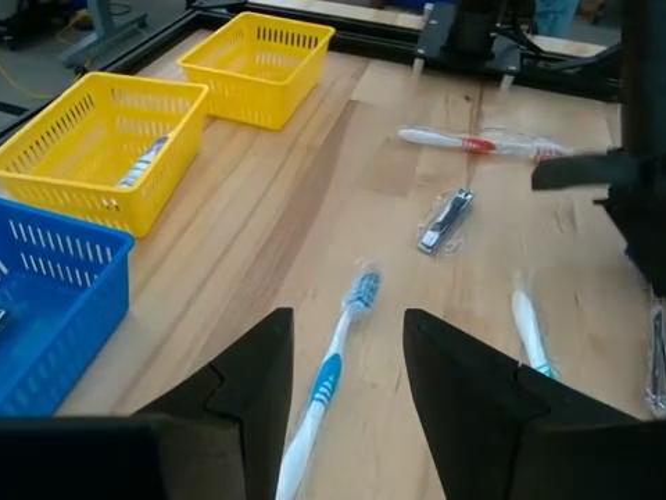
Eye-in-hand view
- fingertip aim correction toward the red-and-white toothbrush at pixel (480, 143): right by 15 cm and up by 1 cm
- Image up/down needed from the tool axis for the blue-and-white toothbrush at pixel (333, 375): down
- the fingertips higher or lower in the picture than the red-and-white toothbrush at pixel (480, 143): lower
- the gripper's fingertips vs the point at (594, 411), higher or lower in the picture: higher
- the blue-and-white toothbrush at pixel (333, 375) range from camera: 25 cm
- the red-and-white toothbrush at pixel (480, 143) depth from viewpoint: 43 cm
